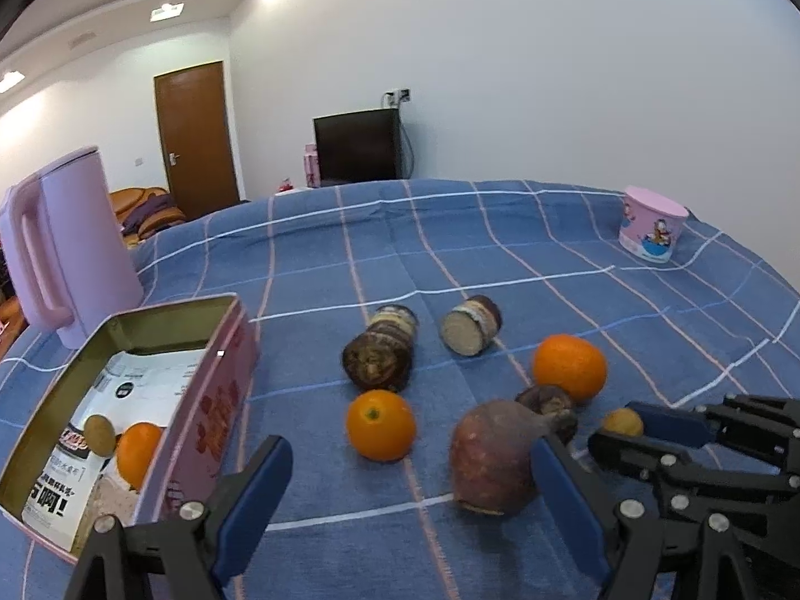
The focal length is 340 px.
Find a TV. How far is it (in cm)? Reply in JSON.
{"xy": [359, 147], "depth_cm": 159.6}
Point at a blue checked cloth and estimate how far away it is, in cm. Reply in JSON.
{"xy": [371, 586], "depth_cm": 11.5}
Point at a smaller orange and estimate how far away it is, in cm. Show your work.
Location: (380, 428)
Edge pixels: (346, 425), (415, 425)
Apparent size = 415 - 346 = 69 px
Real size ≈ 3.2 cm
Depth = focal length * real size / apparent size = 340 * 3.2 / 69 = 15.8 cm
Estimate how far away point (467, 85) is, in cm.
112.3
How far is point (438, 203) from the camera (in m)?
0.405
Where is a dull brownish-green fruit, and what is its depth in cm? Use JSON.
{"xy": [623, 420], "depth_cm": 14.5}
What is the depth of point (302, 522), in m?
0.138
